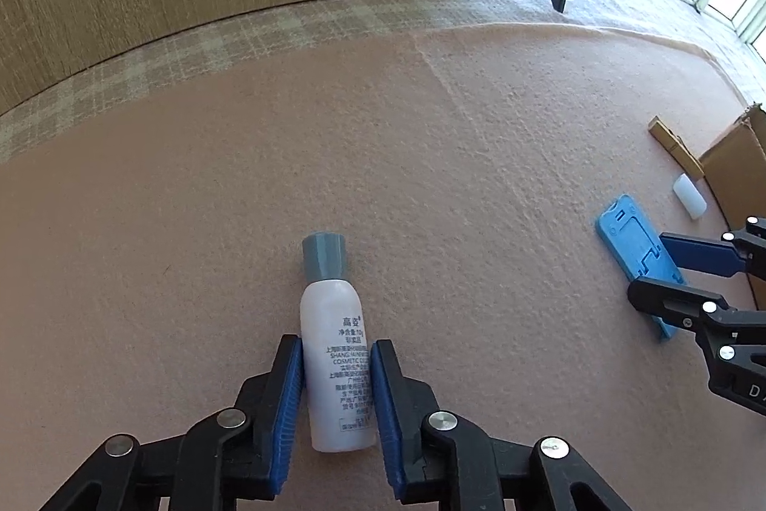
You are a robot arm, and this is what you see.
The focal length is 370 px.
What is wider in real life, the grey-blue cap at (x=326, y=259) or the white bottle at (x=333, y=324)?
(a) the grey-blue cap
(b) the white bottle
(b)
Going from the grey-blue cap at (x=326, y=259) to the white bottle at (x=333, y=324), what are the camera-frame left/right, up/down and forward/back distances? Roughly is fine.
2 mm to the right / 20 mm down / 12 mm back
